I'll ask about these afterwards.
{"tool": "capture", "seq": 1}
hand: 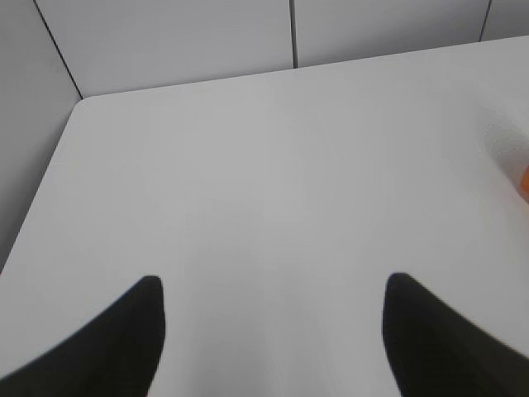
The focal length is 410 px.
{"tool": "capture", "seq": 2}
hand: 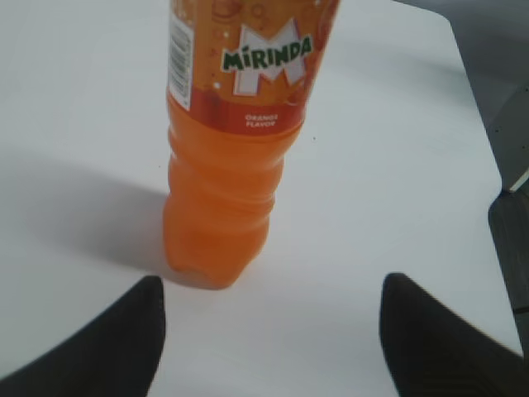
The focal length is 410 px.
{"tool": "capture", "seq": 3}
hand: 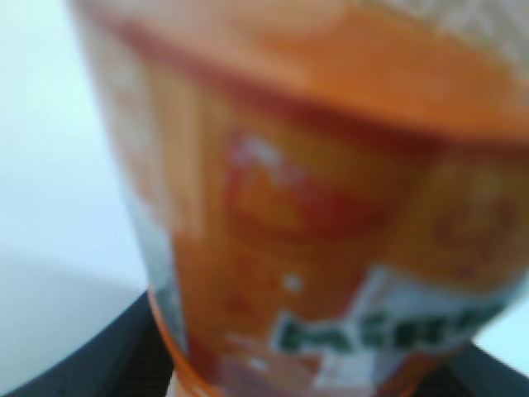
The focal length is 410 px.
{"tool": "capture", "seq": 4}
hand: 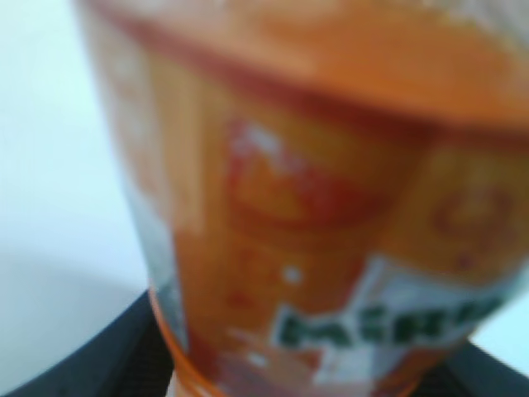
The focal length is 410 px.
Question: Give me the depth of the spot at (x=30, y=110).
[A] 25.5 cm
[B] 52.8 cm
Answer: A

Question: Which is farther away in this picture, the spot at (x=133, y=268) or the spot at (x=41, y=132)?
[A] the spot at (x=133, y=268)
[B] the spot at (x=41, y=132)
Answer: B

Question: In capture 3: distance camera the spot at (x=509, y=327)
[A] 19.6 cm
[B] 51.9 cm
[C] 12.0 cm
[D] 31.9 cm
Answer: A

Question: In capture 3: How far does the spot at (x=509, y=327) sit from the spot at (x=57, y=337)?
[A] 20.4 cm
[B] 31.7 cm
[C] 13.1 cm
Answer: A

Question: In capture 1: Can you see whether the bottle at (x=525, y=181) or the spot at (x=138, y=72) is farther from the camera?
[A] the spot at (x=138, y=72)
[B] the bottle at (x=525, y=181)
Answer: A

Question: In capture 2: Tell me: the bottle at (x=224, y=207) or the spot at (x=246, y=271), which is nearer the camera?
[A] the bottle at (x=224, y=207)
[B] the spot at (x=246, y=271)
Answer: A

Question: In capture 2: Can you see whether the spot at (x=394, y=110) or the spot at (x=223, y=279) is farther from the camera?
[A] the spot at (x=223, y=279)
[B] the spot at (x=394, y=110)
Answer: B

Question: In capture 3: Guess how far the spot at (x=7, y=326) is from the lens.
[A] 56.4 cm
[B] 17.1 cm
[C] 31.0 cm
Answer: B

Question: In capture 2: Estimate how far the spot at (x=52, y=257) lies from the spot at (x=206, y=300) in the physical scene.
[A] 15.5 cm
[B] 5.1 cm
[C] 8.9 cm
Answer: C

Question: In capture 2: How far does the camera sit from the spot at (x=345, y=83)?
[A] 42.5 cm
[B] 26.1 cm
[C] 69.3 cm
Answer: A

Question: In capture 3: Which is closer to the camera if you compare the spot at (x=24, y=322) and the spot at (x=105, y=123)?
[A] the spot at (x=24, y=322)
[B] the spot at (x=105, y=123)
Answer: A

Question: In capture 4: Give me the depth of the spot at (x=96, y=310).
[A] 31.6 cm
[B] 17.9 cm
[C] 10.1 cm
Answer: B

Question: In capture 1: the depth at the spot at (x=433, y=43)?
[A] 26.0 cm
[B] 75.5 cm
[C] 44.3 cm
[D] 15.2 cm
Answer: B

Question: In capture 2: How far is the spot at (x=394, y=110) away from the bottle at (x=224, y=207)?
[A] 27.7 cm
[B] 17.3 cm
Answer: A

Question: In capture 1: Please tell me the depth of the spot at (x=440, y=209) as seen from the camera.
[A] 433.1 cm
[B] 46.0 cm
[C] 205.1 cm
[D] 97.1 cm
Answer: B

